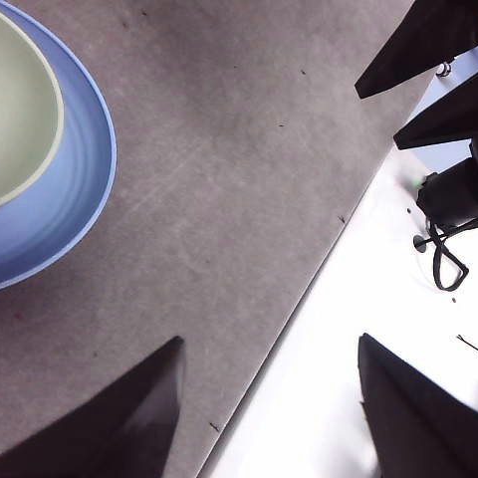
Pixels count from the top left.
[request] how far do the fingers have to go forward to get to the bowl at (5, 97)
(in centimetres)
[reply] 16.5 centimetres
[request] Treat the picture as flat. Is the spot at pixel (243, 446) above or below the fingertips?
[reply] Below
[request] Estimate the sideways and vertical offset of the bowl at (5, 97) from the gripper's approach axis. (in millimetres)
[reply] Left by 153 millimetres / up by 57 millimetres
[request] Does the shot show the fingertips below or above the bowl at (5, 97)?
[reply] Below
